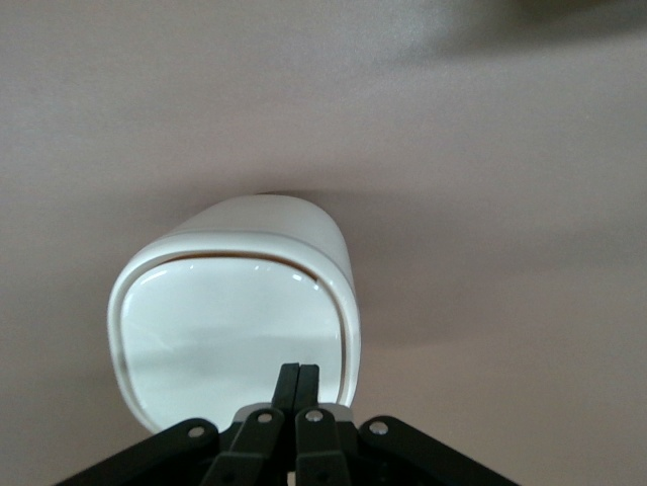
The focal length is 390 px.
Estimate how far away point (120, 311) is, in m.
0.193
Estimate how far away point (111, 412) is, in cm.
37.8
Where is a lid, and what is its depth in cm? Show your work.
Position in the image: (209, 326)
Edge pixels: (115, 344), (342, 341)
Size in the image = √((342 − 115)² + (344 − 341)²) = 227 px
Physical size ≈ 11.6 cm
Distance = focal length × physical size / size in the image = 390 × 11.6 / 227 = 19.9 cm
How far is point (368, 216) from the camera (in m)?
0.306
